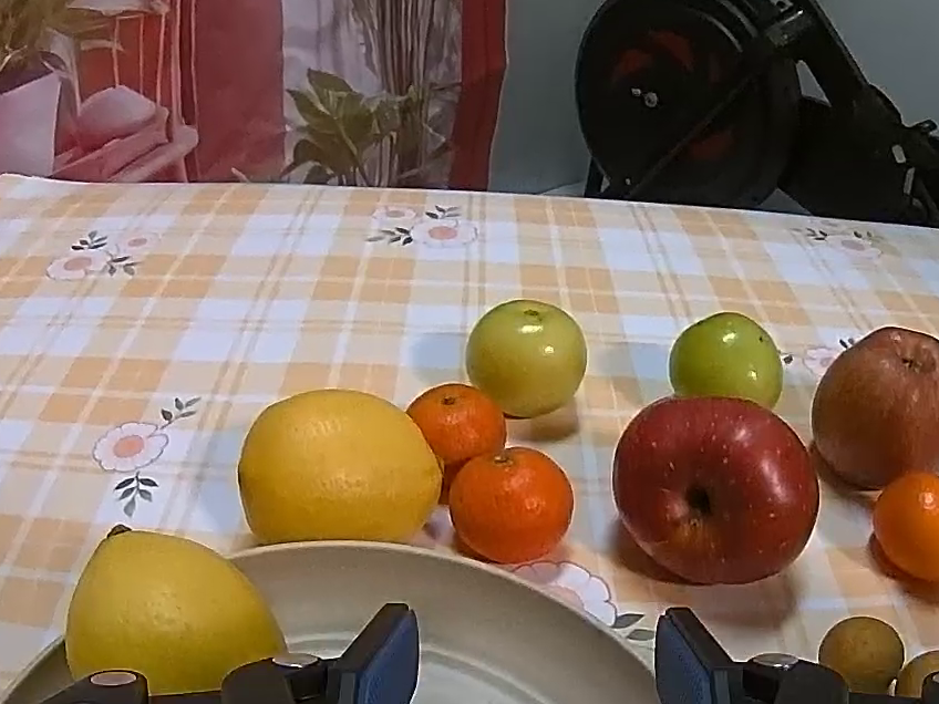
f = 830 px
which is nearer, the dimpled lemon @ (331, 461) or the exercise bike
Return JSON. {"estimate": "dimpled lemon"}
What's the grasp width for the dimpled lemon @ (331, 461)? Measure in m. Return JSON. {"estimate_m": 0.062}
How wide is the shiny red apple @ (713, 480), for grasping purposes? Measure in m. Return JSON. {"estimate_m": 0.065}
